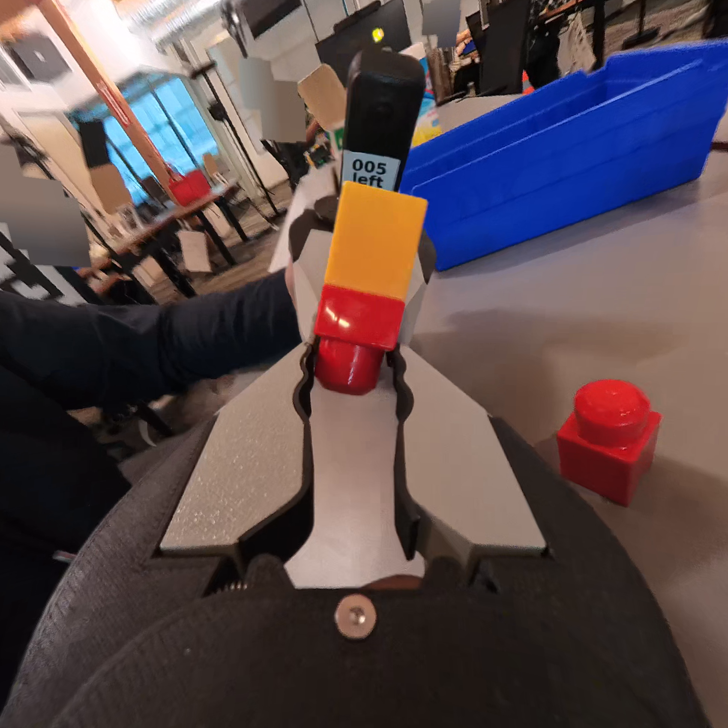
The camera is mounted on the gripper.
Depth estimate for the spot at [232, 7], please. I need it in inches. about 51.0 inches
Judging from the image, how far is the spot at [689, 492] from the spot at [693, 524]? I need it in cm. about 1.5 centimetres
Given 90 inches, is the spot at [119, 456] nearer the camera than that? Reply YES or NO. YES
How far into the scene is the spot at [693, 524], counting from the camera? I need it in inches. about 6.1 inches
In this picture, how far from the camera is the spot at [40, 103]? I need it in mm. about 4225 millimetres
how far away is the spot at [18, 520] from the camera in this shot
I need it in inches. about 10.8 inches
